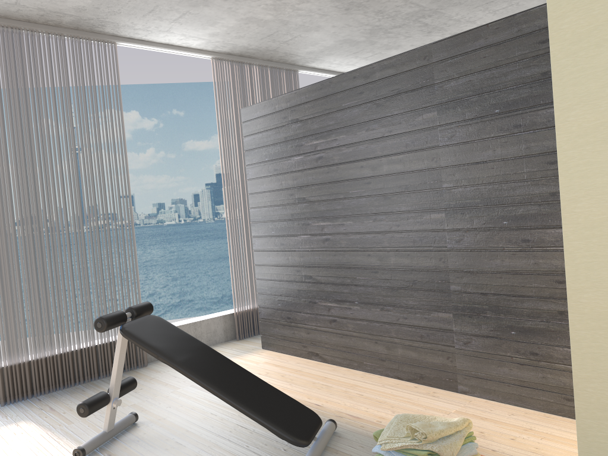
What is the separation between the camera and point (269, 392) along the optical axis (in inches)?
109

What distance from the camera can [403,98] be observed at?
336 cm

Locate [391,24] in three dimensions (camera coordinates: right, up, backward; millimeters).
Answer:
(771, 1790, -4634)

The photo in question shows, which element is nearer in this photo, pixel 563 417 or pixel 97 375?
pixel 563 417

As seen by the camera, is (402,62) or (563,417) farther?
(402,62)

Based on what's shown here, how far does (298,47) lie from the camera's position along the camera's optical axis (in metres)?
5.07

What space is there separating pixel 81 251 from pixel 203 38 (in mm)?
2080

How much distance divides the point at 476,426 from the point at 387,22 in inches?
132

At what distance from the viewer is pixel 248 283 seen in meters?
5.20

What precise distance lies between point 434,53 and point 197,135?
31.2m

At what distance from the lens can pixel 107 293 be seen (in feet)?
14.0

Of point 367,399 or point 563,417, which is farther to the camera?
point 367,399

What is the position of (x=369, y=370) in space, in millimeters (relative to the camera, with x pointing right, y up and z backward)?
(470, -1019, -3775)

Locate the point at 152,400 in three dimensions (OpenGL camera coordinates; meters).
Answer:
(-1.04, -1.18, -3.59)

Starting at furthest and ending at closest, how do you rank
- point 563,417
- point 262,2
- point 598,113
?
point 262,2
point 563,417
point 598,113

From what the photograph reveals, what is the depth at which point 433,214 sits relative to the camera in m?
3.26

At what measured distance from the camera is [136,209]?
3241 cm

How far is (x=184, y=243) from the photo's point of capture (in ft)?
108

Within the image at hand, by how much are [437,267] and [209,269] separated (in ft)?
102

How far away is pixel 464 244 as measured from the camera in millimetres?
3127

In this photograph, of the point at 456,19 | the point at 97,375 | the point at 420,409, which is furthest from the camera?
the point at 456,19

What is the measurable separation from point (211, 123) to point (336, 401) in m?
31.6

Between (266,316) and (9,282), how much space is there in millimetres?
2015
